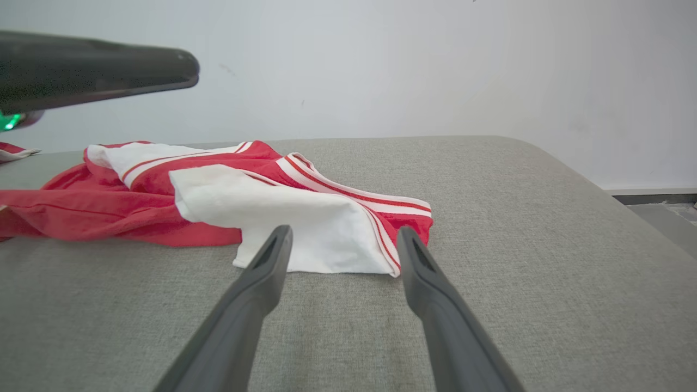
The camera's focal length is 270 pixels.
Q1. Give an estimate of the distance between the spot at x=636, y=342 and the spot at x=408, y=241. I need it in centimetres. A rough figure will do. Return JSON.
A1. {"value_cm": 19}

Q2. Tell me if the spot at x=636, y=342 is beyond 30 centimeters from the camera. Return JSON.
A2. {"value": false}

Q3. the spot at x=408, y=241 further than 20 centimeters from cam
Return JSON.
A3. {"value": false}

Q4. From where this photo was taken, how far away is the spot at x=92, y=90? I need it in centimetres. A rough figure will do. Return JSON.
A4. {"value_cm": 8}

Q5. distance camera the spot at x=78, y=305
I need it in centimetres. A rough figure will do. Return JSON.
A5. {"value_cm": 18}

